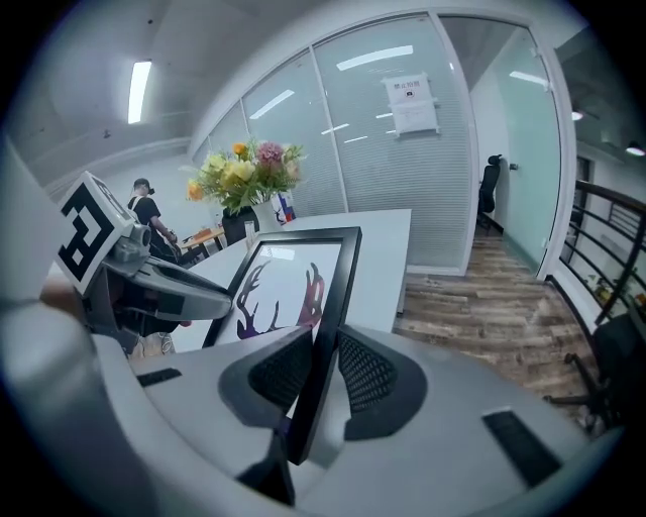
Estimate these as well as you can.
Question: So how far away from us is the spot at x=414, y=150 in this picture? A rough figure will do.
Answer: Around 37 inches

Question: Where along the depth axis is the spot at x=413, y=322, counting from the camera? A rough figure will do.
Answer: Around 37 inches

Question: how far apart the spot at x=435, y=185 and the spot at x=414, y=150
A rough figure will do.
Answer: Around 12 inches

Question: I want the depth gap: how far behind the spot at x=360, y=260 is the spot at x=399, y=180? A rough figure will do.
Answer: Around 27 inches

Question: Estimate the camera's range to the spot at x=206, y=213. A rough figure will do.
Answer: Around 118 inches

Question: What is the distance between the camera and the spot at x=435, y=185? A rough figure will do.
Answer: Around 38 inches

